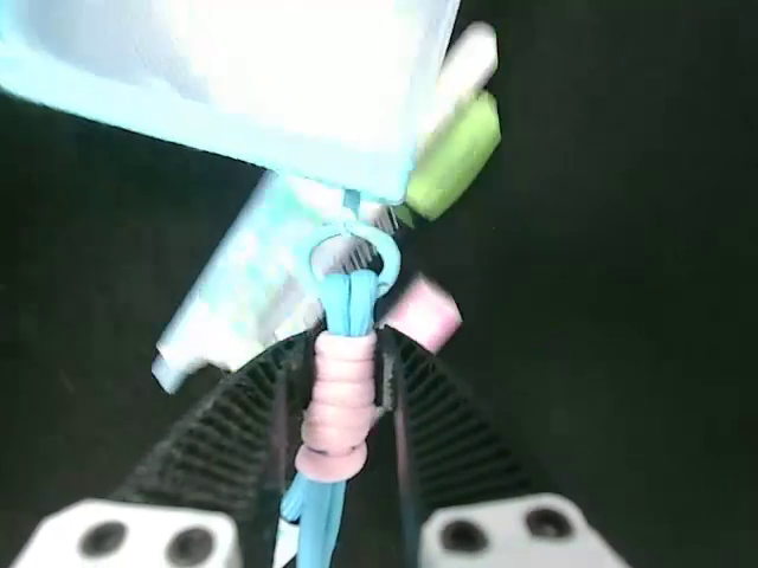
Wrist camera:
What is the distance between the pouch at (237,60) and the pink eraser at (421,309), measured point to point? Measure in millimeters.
roughly 102 millimeters
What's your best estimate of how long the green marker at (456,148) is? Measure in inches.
roughly 1.8 inches
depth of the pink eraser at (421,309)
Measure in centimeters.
roughly 18.9 centimeters
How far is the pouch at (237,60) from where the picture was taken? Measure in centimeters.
roughly 17.2 centimeters
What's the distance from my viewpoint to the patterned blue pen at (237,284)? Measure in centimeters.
roughly 18.0 centimeters
